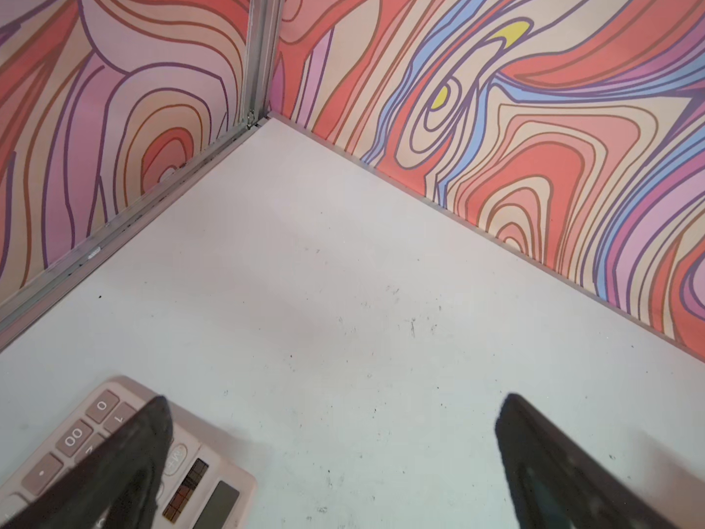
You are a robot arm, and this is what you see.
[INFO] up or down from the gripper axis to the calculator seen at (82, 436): down
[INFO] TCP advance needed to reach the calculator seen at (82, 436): 0.085 m
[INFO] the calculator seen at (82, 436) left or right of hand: left
